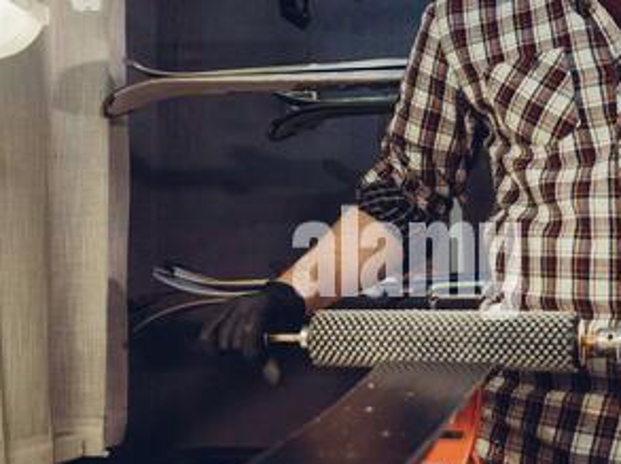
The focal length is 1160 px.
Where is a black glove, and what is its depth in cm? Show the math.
Location: (255, 320)
Edge pixels: (204, 342), (302, 299)
Size in the image = sqrt((302 - 204)**2 + (342 - 299)**2) = 107 px
Physical size ~ 12.8 cm
Distance from the camera = focal length * physical size / size in the image = 1160 * 12.8 / 107 = 138.8 cm
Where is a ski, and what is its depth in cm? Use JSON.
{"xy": [333, 462], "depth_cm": 96.6}
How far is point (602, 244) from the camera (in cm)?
138.6
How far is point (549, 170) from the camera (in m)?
1.44
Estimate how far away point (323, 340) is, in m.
1.23
